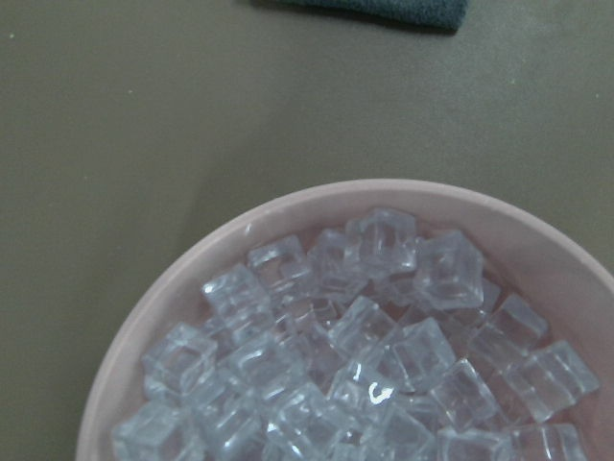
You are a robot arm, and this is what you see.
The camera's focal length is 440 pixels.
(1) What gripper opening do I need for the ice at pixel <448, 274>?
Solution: 0.026 m, roughly.
